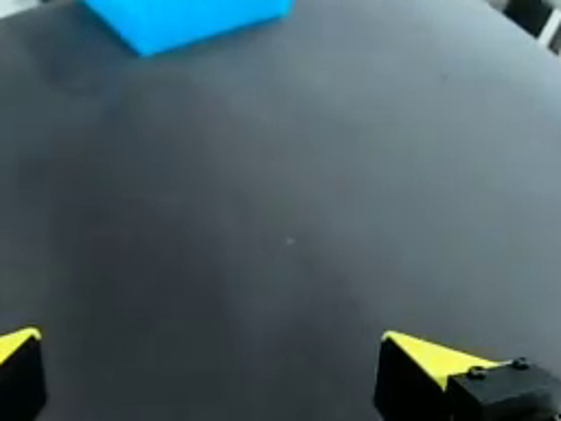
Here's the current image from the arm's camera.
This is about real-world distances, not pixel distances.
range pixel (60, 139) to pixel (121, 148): 5.2 cm
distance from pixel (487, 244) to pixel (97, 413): 35.0 cm
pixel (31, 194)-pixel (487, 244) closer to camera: pixel (31, 194)
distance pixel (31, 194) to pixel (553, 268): 47.4 cm
